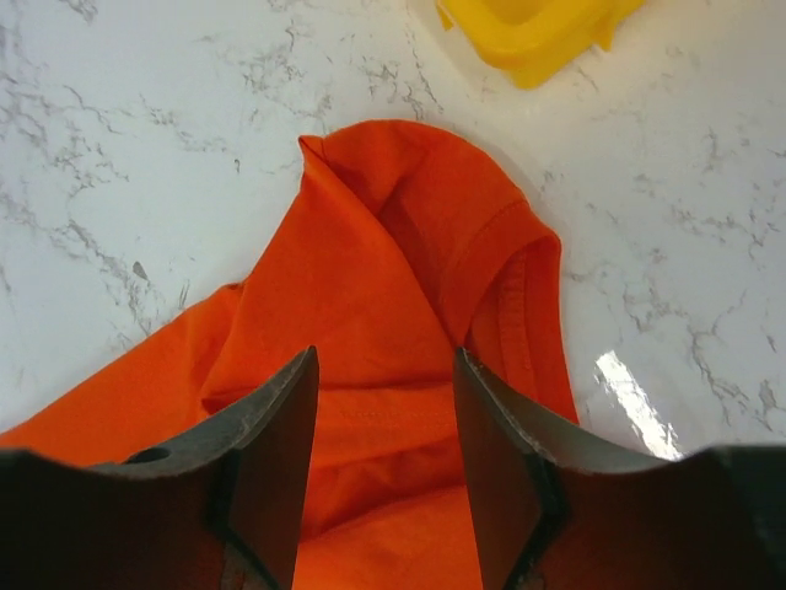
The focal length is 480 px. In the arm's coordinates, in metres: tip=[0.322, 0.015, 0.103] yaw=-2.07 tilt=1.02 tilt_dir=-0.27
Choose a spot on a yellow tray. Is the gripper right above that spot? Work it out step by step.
Yellow tray: pixel (525, 37)
Spot straight below the gripper: (443, 359)
Error right in the picture ≈ 0.045 m
Error up in the picture ≈ 0.114 m
Picture right, in the arm's axes = (cos(yaw), sin(yaw)) = (cos(-2.07), sin(-2.07)) = (-0.479, -0.878)
Picture up, in the arm's axes = (-sin(yaw), cos(yaw)) = (0.878, -0.479)
Move = error right × picture right + error up × picture up = 0.045 × (-0.479, -0.878) + 0.114 × (0.878, -0.479) = (0.079, -0.094) m
New position = tip + move = (0.322, 0.015) + (0.079, -0.094) = (0.401, -0.079) m
Distance to move = √(0.079² + (-0.094)²) = 0.123 m
Lined up (within 0.02 m)? 0.123 ≥ 0.02, so no
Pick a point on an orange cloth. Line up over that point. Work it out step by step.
Orange cloth: pixel (408, 255)
Spot straight below the gripper: (443, 359)
Error right in the picture ≈ -0.019 m
Error up in the picture ≈ 0.051 m
Picture right, in the arm's axes = (cos(yaw), sin(yaw)) = (cos(-2.07), sin(-2.07)) = (-0.479, -0.878)
Picture up, in the arm's axes = (-sin(yaw), cos(yaw)) = (0.878, -0.479)
Move = error right × picture right + error up × picture up = -0.019 × (-0.479, -0.878) + 0.051 × (0.878, -0.479) = (0.054, -0.008) m
New position = tip + move = (0.322, 0.015) + (0.054, -0.008) = (0.376, 0.007) m
Distance to move = √(0.054² + (-0.008)²) = 0.055 m
Lined up before moving (within 0.02 m)? 0.055 ≥ 0.02, so no
